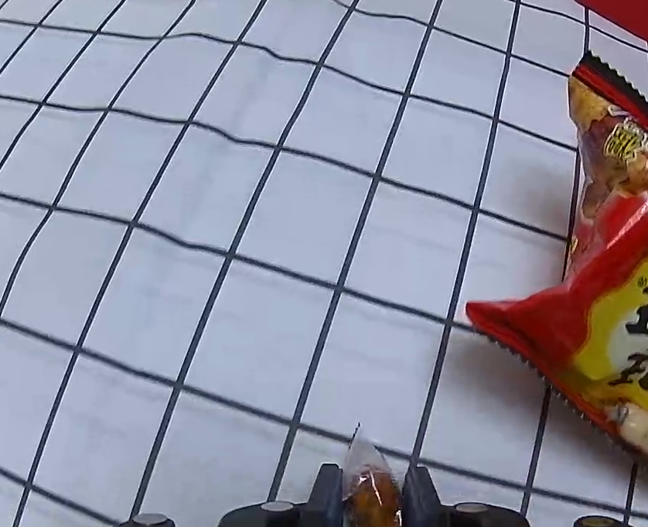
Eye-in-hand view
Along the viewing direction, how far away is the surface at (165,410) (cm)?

17.1 centimeters

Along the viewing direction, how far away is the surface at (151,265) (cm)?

19.2 centimeters

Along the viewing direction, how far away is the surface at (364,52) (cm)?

24.3 centimeters

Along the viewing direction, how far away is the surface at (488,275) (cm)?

19.7 centimeters

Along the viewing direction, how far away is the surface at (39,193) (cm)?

20.6 centimeters

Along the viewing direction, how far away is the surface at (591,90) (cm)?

15.8 centimeters

